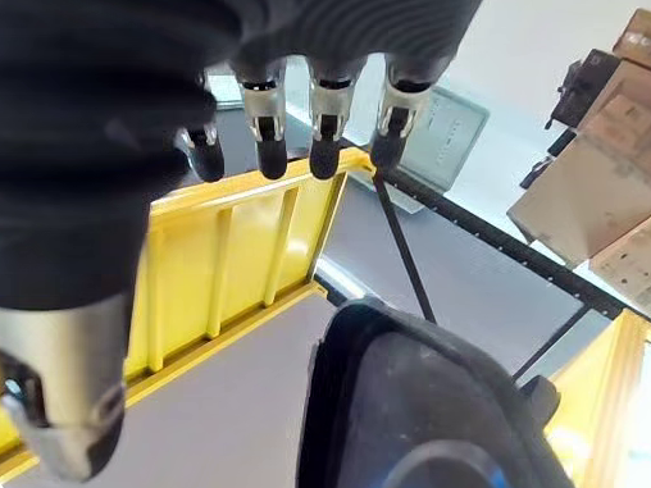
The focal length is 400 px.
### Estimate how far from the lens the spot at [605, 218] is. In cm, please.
Estimated at 124.1 centimeters.

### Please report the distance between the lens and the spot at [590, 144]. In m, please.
1.217 meters.

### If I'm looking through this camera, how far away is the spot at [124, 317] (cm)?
I'd estimate 7.8 centimeters.

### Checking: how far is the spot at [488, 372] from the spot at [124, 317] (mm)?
About 102 millimeters, straight-line.

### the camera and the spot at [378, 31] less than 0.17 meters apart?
Yep

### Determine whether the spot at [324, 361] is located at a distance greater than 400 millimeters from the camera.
Nope

